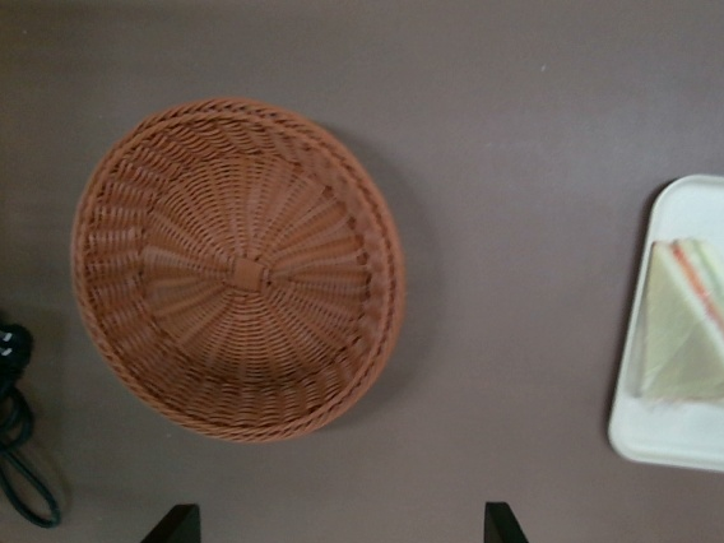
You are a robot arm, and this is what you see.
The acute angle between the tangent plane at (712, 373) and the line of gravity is 39 deg.
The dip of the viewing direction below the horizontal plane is 78 deg.
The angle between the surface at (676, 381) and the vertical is 77 deg.
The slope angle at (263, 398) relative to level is 52 deg.
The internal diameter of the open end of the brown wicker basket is 27.1 centimetres.
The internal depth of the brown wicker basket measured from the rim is 4.3 centimetres.
